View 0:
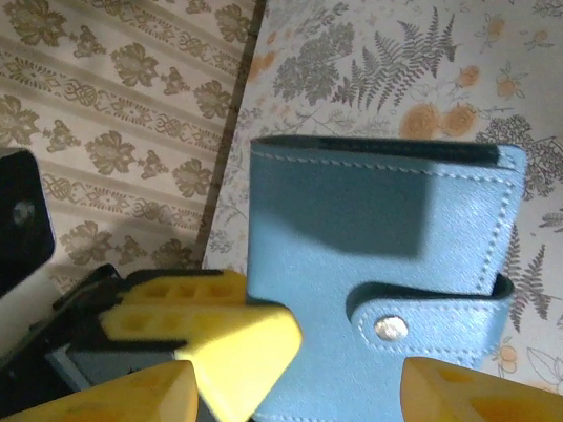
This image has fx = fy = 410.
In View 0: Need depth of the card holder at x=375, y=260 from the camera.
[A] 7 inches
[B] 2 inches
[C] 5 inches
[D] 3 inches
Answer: C
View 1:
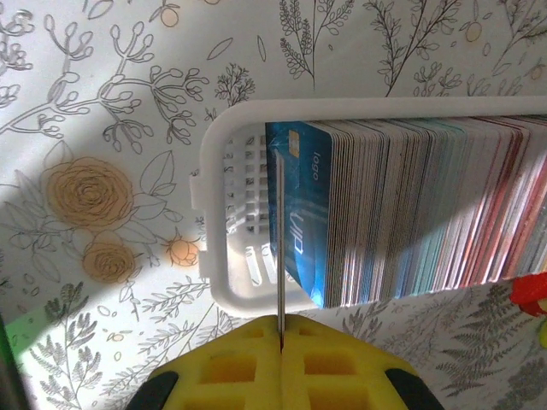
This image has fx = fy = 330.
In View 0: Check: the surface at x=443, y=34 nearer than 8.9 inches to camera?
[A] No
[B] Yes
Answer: A
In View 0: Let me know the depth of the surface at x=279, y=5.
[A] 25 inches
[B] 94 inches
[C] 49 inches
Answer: A
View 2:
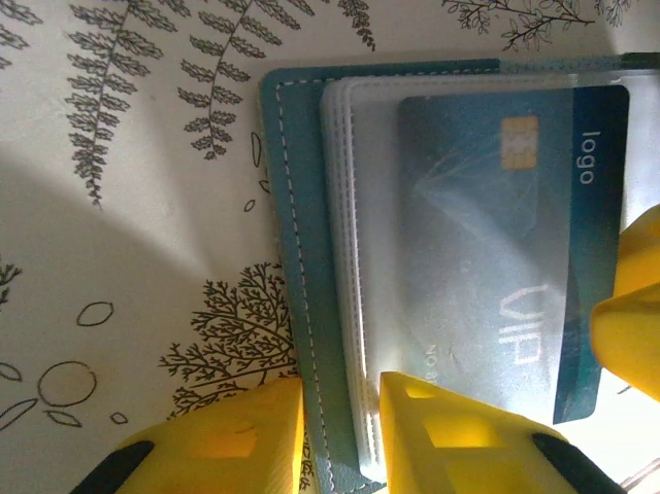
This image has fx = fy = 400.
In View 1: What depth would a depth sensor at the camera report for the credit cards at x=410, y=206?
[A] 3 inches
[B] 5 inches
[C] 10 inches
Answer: B
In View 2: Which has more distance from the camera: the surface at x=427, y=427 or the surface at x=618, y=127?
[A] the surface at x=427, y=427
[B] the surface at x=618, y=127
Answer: B
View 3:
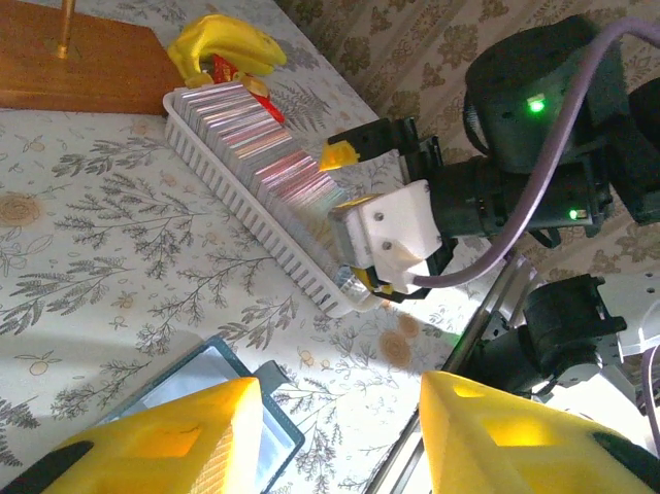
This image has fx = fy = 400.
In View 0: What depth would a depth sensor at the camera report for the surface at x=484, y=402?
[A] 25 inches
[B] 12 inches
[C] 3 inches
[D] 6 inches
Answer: C
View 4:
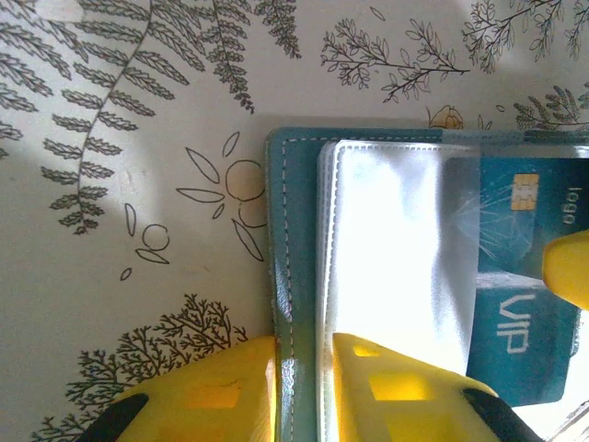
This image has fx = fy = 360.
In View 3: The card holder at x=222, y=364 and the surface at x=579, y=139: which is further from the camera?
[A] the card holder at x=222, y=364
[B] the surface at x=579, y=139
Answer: A
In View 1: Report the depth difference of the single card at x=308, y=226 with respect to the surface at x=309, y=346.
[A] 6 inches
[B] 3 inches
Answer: B
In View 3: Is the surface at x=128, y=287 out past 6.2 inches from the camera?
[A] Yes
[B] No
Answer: A
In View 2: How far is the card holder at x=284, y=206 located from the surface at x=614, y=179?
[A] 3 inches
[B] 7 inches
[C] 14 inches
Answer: A
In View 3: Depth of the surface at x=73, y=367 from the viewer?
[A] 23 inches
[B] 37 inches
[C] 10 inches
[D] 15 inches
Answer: C
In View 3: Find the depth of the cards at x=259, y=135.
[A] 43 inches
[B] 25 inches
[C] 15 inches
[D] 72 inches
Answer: C
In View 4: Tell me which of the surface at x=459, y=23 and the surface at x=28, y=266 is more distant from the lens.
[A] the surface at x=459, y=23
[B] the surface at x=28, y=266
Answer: A
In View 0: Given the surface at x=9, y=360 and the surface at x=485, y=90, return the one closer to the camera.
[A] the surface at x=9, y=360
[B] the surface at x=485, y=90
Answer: A
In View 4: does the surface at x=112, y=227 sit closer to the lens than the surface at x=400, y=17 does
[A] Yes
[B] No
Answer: A
